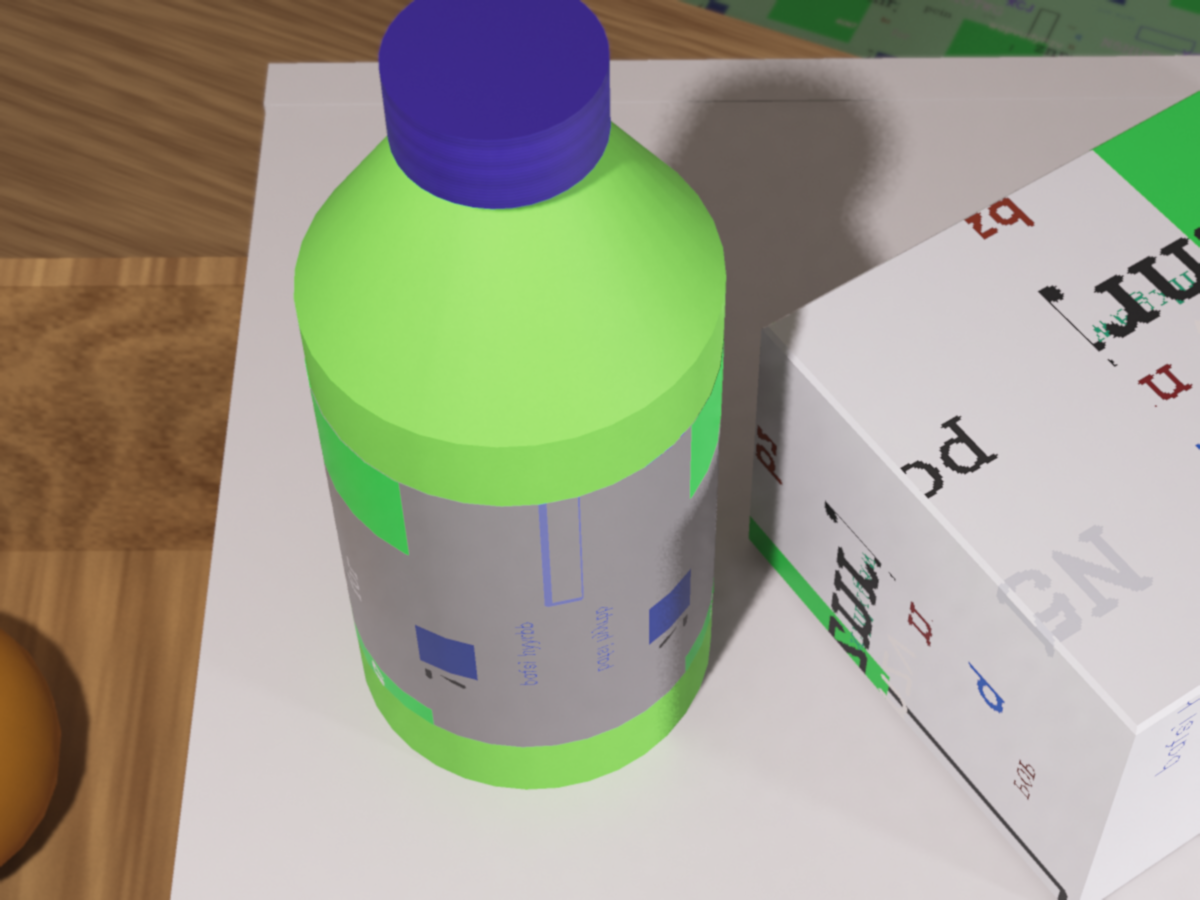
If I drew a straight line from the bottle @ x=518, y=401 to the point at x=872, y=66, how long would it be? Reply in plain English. Looks like 20.8 centimeters.
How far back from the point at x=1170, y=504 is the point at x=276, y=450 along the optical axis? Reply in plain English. Roughly 8.6 centimeters farther from the camera.
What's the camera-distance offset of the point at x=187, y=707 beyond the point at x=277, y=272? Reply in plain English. I'd say 10.8 centimeters.
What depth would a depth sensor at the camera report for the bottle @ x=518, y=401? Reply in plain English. The bottle @ x=518, y=401 sits about 32.0 centimeters away.
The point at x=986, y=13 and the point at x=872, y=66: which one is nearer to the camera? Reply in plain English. The point at x=872, y=66 is nearer the lens.
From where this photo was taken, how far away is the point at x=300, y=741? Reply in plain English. Close to 40.9 centimeters.
